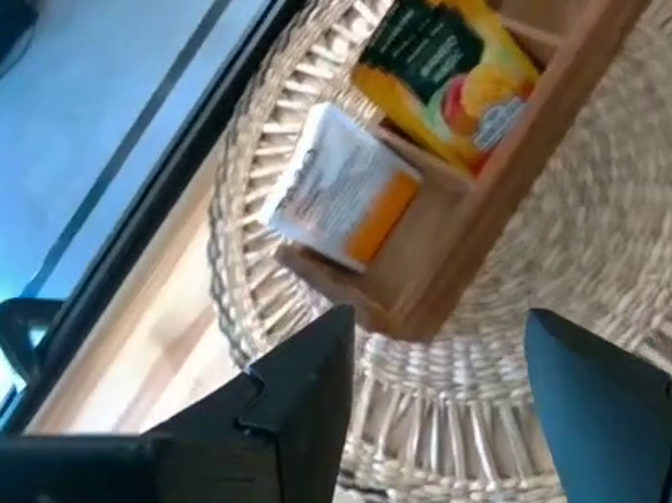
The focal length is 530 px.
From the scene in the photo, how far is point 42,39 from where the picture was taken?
2434mm

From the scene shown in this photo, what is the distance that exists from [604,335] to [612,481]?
0.19 m

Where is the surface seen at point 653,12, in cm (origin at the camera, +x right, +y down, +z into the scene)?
(16.9, -12.8, 25.7)

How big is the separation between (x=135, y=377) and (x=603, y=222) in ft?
1.11

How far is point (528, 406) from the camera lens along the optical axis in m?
0.25

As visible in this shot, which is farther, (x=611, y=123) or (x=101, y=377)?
(x=101, y=377)

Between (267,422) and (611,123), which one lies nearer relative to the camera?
(267,422)

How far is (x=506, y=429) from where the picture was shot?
0.26 m

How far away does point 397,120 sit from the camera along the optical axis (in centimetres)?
26.0

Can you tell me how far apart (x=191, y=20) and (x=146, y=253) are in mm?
1768

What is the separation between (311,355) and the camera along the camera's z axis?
0.266 ft

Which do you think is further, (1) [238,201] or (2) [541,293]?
(1) [238,201]

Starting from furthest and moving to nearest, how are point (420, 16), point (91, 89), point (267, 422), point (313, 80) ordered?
1. point (91, 89)
2. point (313, 80)
3. point (420, 16)
4. point (267, 422)

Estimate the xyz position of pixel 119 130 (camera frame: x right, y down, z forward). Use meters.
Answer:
(-0.786, -0.447, 2.023)

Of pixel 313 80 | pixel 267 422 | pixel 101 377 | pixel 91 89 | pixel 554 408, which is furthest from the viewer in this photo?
pixel 91 89

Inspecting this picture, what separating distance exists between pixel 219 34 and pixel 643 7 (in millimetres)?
1794

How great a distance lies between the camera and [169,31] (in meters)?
1.99

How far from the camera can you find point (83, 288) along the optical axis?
0.44 metres

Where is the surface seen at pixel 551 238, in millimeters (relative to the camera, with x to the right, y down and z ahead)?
(112, -7, 262)

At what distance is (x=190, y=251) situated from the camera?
1.317ft

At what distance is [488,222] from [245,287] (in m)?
0.18

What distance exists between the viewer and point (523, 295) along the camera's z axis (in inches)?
10.40

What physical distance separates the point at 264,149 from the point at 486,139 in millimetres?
173
